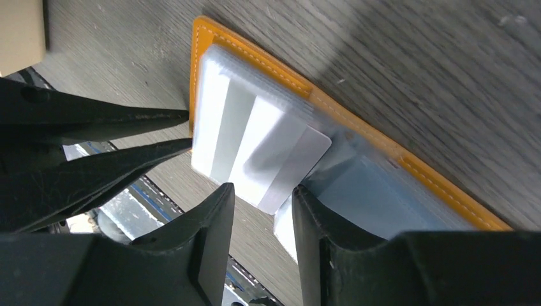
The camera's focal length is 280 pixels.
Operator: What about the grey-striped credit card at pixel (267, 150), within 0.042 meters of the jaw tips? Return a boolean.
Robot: True
